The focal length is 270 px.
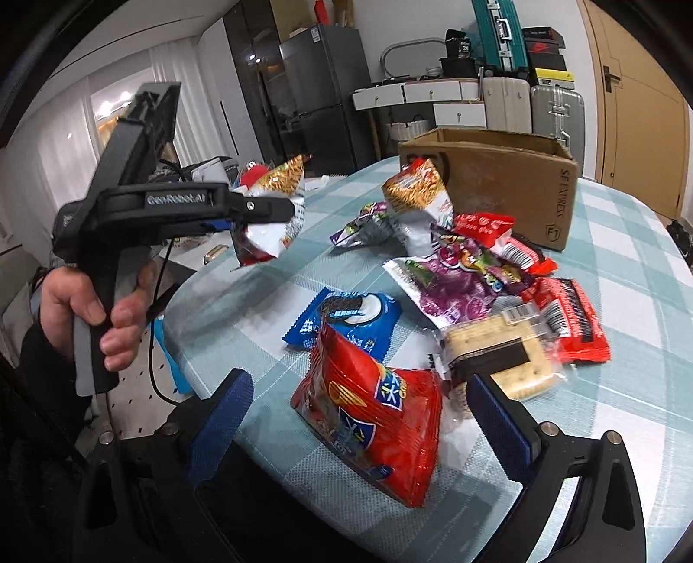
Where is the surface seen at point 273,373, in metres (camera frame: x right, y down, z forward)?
(-0.076, 0.066, 0.223)

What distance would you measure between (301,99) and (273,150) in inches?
37.24

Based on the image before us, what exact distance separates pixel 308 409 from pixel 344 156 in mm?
2682

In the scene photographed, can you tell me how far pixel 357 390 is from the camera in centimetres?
12.4

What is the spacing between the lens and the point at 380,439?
123 mm

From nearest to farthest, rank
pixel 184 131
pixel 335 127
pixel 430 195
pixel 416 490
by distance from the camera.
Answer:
pixel 416 490 < pixel 430 195 < pixel 335 127 < pixel 184 131

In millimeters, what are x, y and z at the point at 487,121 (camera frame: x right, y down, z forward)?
(926, -1289, 1445)

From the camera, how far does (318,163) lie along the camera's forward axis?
2.646 m

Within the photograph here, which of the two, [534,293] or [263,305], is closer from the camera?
[534,293]

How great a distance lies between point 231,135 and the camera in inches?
118.07

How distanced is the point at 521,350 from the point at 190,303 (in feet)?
1.359

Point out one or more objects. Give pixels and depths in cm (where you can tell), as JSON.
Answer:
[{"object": "chip bag", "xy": [373, 416], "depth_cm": 12.3}, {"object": "cracker pack", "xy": [507, 351], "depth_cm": 16.1}, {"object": "cookie pack", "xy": [351, 316], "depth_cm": 21.0}, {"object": "table", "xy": [628, 303]}]

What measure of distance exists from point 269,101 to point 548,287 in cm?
346.2

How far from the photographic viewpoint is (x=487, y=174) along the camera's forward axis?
0.267 meters

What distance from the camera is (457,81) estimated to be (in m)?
1.371

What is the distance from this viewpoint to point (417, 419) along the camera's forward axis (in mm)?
136

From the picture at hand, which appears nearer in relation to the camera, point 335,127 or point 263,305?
point 263,305

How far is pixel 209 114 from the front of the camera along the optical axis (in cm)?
277.2
